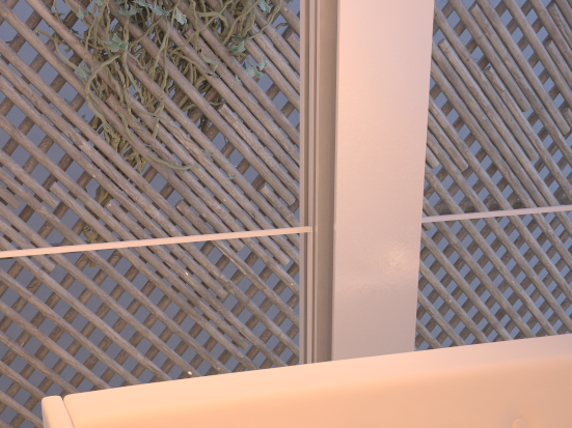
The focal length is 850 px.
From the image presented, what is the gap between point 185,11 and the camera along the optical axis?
2.94 m

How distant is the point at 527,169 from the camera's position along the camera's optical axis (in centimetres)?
360

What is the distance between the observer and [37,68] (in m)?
2.81

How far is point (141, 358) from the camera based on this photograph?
2.94 m

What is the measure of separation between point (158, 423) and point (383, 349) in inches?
23.7

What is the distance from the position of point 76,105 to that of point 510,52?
160cm

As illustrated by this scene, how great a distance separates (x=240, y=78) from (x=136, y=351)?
37.0 inches

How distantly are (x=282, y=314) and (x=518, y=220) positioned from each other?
1018mm

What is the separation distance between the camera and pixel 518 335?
3764 mm

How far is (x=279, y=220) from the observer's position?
3.14 metres

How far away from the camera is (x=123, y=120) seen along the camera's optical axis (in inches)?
113

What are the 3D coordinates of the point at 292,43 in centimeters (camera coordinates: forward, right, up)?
(312, 1, 52)

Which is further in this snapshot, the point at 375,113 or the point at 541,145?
the point at 541,145

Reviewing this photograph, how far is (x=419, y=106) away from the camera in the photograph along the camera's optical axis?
1.47m

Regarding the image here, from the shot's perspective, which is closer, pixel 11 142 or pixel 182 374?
pixel 11 142

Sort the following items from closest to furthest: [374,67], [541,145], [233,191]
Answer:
[374,67]
[233,191]
[541,145]

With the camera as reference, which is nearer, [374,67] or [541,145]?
[374,67]

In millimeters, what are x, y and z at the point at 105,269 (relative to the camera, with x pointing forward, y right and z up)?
(2873, -592, -174)

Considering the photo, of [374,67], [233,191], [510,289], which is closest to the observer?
[374,67]

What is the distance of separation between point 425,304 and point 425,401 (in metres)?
2.39

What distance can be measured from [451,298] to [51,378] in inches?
62.9

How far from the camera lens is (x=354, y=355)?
1469mm

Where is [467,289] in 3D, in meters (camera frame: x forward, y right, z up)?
(3.53, 0.71, -0.30)
